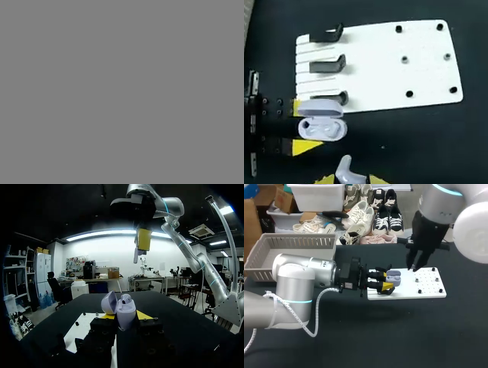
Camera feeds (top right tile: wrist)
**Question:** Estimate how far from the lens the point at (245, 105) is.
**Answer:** It's about 199 mm away.

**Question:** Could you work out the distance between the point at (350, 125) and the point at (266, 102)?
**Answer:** Roughly 160 mm.

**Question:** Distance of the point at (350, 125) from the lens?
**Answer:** I'd estimate 327 mm.

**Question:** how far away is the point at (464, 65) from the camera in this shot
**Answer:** Roughly 325 mm.

